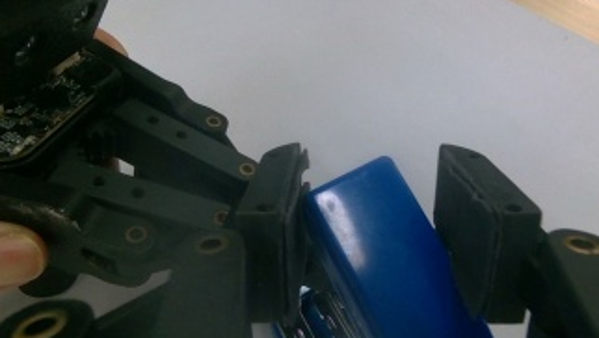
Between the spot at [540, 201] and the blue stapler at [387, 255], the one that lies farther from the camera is the spot at [540, 201].
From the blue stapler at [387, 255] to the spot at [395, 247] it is 0.2 centimetres.
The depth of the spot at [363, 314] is 7.8 centimetres.
